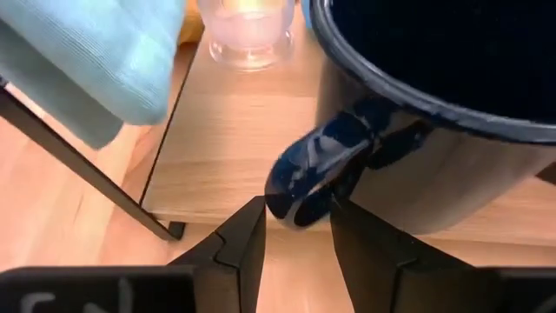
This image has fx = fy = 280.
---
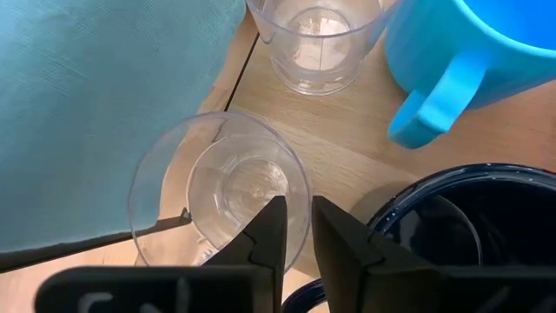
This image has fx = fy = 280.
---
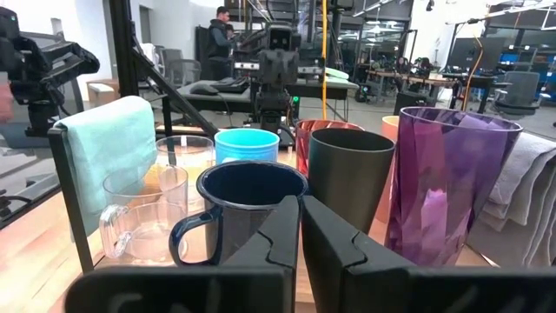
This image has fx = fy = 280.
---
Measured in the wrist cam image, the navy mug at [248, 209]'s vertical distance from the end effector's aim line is 57 mm down.
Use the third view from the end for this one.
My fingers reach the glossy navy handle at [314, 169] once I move 3 mm right, 19 mm up and 9 mm back.
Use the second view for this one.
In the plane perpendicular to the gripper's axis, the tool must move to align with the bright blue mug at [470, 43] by 61 mm right and 59 mm up.
